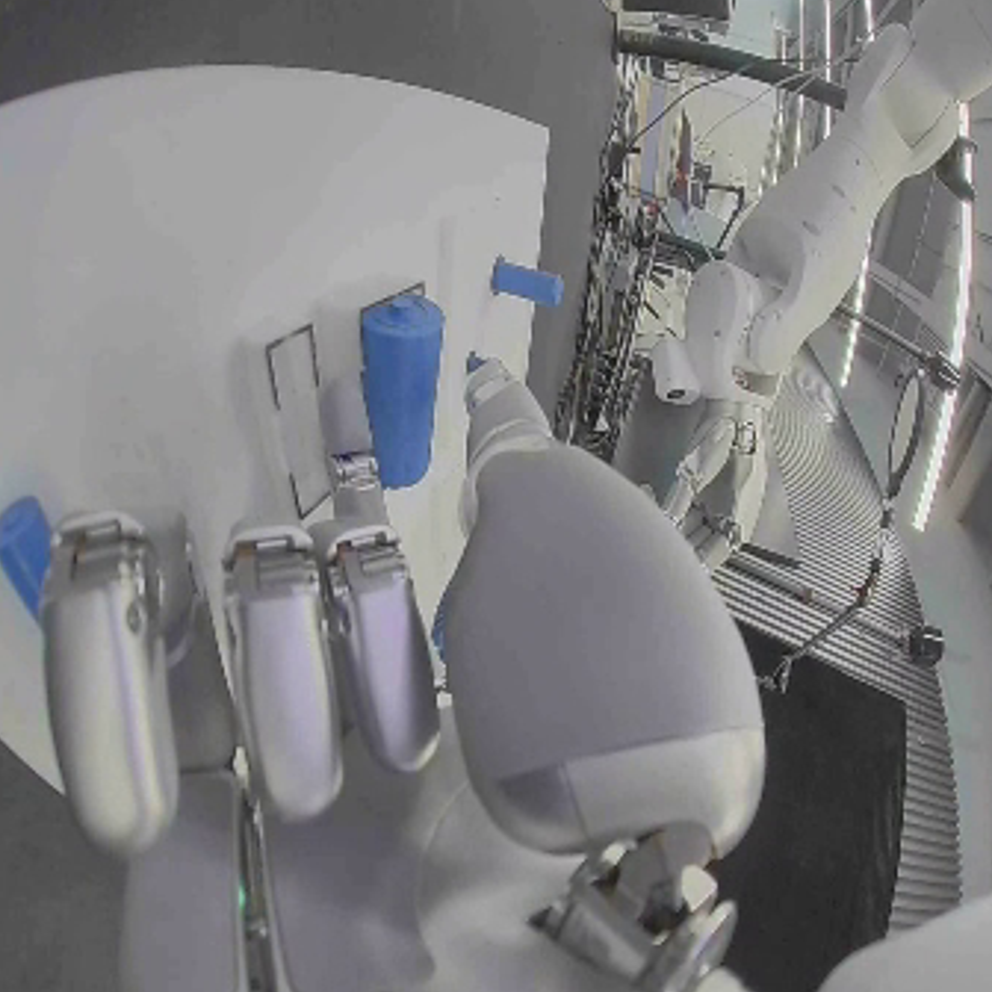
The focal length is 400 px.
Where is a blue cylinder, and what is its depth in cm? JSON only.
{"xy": [400, 338], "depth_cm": 13.3}
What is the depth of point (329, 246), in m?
0.127
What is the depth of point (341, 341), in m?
0.143
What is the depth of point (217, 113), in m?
0.078
